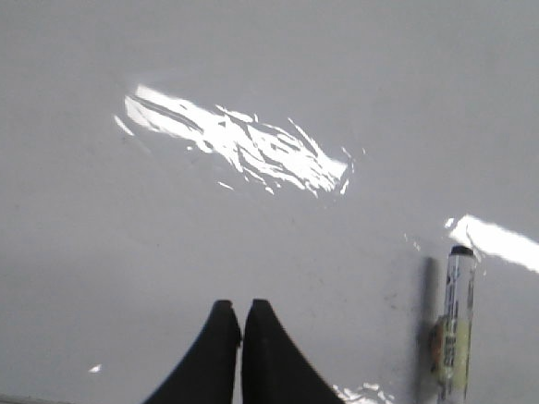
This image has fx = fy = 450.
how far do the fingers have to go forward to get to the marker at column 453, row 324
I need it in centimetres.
~15 centimetres
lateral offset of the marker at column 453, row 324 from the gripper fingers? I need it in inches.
Right by 5 inches
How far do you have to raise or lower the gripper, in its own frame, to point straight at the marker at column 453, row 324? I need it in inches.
Down by 4 inches
